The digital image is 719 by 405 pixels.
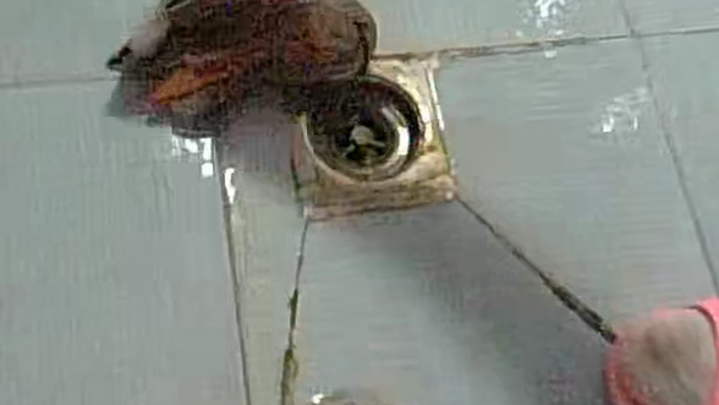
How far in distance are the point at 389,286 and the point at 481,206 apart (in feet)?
0.273

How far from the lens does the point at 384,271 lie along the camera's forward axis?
58.5 cm

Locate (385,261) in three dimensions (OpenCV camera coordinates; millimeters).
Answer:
(16, 37, 587)

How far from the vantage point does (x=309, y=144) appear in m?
0.601

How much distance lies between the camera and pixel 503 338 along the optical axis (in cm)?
57.9

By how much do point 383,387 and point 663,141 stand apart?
0.263m

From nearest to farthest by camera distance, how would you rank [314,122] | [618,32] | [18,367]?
[18,367] → [314,122] → [618,32]

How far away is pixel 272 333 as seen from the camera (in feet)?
1.844

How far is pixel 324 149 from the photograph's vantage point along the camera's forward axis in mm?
604

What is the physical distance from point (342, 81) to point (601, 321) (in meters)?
0.220

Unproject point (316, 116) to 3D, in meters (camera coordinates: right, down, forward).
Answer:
(-0.029, -0.057, 0.607)

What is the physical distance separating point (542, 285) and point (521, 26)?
191 mm

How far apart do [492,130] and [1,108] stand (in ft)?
1.077

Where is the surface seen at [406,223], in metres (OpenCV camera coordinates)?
(0.029, 0.013, 0.598)

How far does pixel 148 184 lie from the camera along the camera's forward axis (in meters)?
0.592

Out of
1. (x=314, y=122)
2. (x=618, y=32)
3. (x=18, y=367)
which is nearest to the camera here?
(x=18, y=367)

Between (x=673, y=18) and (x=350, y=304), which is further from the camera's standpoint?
(x=673, y=18)

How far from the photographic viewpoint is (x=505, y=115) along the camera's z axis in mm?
639

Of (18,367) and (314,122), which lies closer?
(18,367)

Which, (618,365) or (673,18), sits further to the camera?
(673,18)

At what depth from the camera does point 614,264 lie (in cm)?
59.9

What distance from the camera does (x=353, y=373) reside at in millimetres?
556

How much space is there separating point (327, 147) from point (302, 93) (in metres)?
0.039
